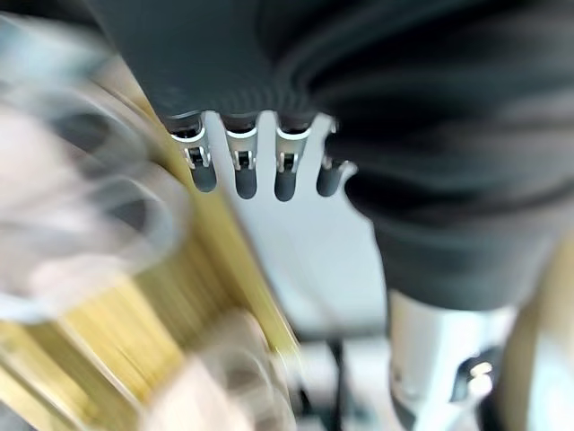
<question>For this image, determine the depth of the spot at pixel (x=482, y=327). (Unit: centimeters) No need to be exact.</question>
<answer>6 centimeters</answer>
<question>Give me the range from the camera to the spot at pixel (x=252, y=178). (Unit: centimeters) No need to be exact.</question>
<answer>17 centimeters</answer>
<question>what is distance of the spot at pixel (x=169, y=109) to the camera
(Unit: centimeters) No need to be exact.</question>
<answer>9 centimeters</answer>
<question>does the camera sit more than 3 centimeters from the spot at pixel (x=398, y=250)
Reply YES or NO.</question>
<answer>YES</answer>
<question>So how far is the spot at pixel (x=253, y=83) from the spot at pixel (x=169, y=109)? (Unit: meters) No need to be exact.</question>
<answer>0.04 meters</answer>
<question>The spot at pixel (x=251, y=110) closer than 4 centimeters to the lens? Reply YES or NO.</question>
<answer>NO</answer>
